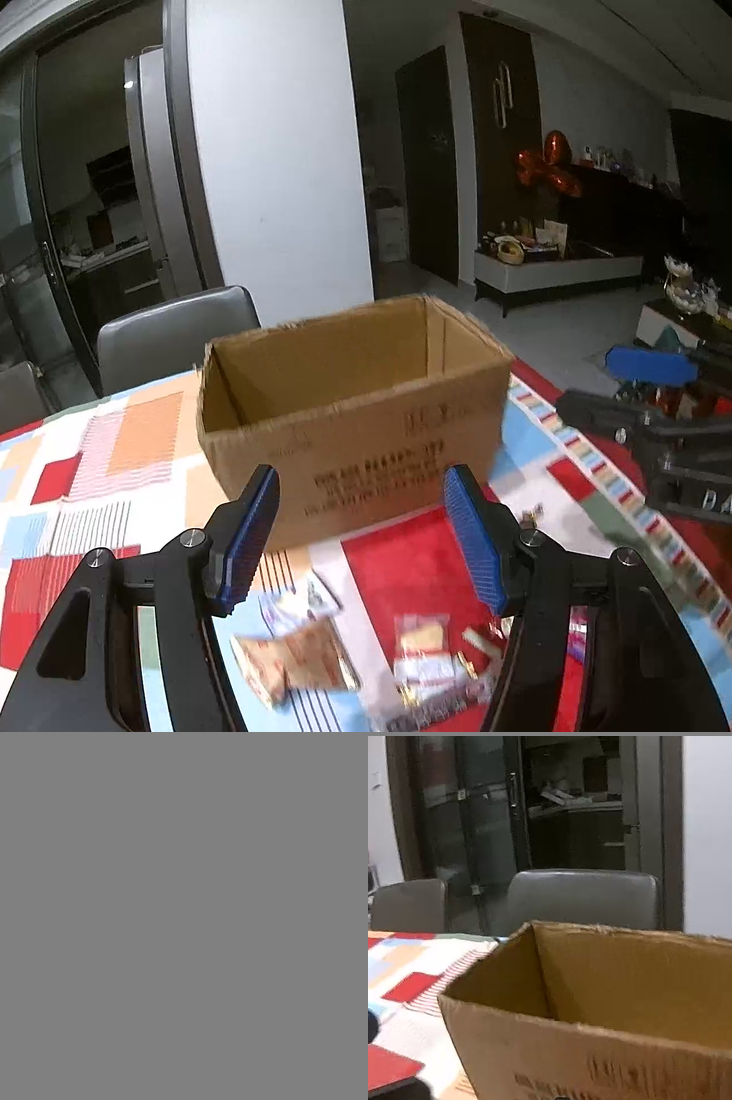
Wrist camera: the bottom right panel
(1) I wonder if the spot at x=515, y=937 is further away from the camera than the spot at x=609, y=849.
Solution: no
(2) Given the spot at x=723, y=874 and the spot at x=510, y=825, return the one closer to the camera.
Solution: the spot at x=723, y=874
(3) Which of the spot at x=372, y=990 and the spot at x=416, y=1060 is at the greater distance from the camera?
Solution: the spot at x=372, y=990
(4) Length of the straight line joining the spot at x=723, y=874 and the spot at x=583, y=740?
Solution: 2.97 m
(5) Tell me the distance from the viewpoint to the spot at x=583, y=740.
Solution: 3.67 m
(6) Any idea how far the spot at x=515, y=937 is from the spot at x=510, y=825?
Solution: 1.47 m
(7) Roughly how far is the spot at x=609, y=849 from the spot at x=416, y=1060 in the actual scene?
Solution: 3.32 m
